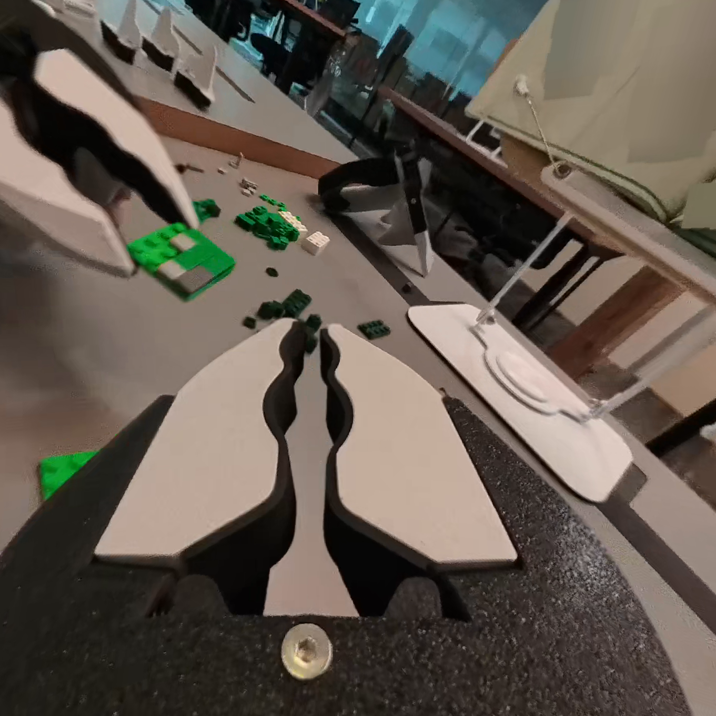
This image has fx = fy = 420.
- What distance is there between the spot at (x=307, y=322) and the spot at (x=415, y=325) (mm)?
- Around 140 mm
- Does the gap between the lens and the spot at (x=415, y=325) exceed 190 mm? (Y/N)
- Y
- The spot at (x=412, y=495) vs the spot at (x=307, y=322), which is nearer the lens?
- The spot at (x=412, y=495)
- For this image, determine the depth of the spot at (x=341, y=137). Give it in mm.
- Around 4666 mm
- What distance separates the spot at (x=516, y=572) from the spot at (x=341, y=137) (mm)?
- Around 5221 mm
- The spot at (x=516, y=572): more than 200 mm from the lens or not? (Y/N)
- N
